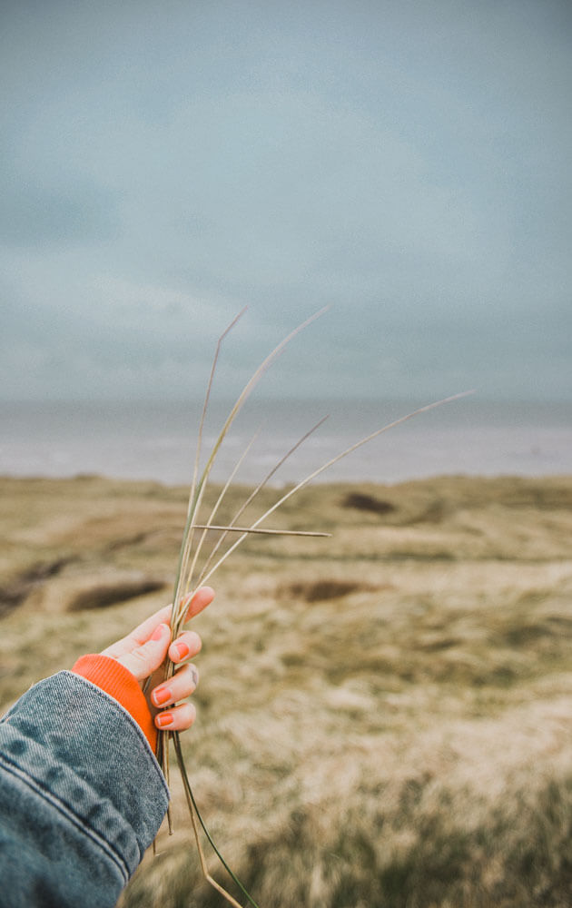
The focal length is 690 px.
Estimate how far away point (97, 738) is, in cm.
41.1
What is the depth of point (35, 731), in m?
0.394
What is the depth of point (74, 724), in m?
0.406
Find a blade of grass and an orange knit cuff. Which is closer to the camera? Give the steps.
Blade of grass: pixel (326, 467), depth ~ 50.8 cm
Orange knit cuff: pixel (119, 689), depth ~ 44.6 cm
Comparison: 44.6 < 50.8
Closer: orange knit cuff
